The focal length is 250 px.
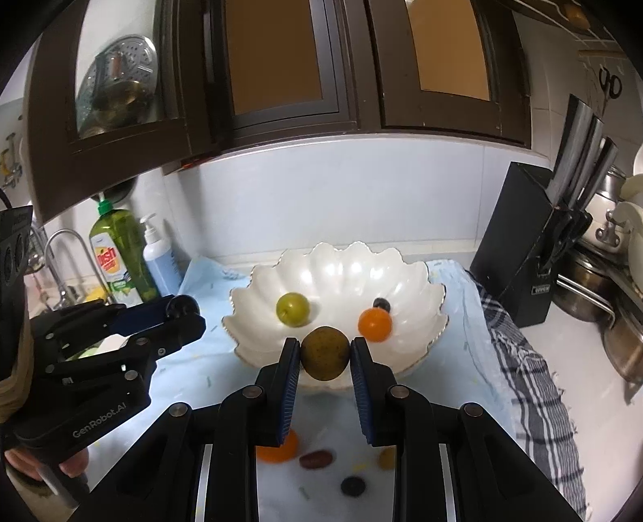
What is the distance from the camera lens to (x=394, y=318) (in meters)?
0.332

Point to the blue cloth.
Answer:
[463, 363]

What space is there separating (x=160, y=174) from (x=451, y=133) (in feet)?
1.835

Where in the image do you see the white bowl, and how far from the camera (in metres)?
[341, 273], 0.418 metres

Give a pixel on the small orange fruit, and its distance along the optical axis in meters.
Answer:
(374,324), 0.296 meters

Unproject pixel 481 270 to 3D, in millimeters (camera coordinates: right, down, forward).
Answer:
(283, 12, 378)

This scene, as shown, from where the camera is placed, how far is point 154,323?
5.69 inches

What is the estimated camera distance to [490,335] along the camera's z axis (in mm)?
287

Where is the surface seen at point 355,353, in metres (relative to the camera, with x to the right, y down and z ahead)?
(0.015, 0.041, 0.105)

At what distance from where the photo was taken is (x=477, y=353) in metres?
0.262

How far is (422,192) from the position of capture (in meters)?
0.393

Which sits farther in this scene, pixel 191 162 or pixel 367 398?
pixel 191 162

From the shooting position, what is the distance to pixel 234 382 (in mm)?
273

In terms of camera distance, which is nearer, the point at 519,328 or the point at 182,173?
the point at 519,328

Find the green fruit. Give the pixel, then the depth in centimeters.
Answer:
[293, 309], 33.0 centimeters

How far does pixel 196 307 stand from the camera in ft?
0.502

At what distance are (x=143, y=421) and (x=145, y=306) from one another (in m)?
0.213

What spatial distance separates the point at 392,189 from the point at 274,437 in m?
0.399

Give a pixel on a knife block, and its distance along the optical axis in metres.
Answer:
(524,249), 0.249 metres

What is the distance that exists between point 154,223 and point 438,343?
557mm

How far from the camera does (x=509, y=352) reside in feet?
0.820

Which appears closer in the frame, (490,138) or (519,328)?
(519,328)
